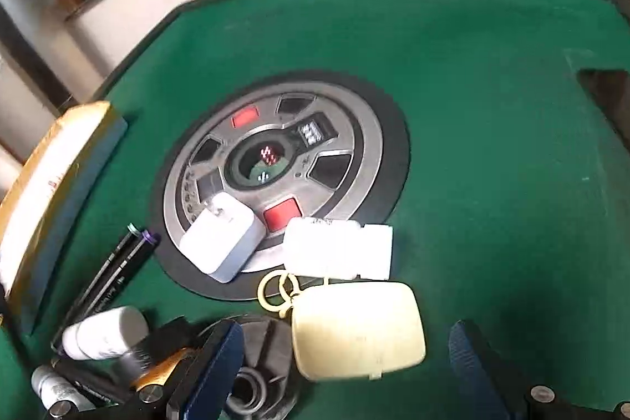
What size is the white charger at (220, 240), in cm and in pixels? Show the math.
True size ~ 4.7 cm
Endpoints: (198, 269), (247, 206)
Size in pixels = sqrt((247 - 198)**2 + (269 - 206)**2) = 80 px
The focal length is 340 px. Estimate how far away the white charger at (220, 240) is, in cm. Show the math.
Depth = focal length * true size / size in pixels = 340 * 4.7 / 80 = 20.0 cm
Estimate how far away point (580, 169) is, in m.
0.184
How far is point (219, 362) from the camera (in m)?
0.088
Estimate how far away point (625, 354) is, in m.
0.128
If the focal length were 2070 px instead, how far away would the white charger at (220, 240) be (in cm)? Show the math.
Depth = focal length * true size / size in pixels = 2070 * 4.7 / 80 = 121.6 cm
